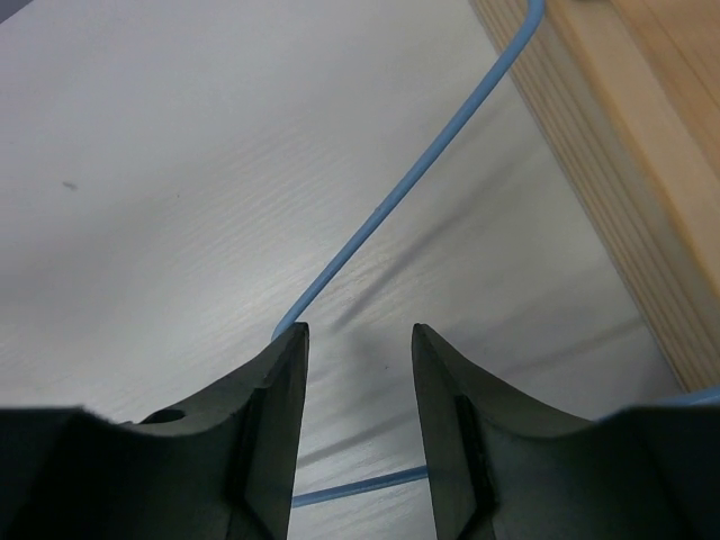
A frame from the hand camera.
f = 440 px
Please determine how far apart the surface at x=552, y=21 and the surface at x=376, y=440 are. Measure in mm. Roughly is fine. 155 millimeters
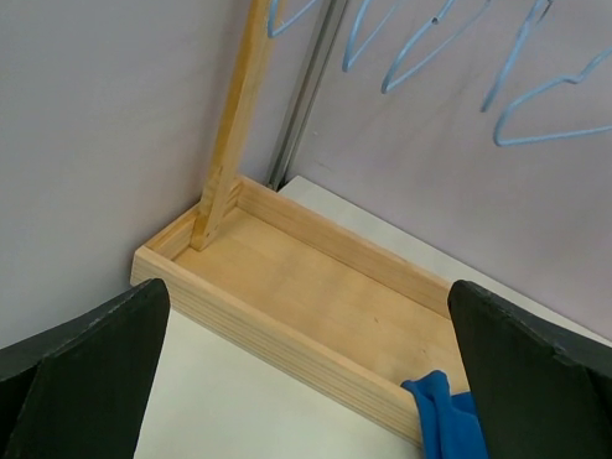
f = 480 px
Please determine how far apart the surface at x=52, y=22 and the surface at x=426, y=162 are. Measure in mm. Roughly is fine. 582 millimeters
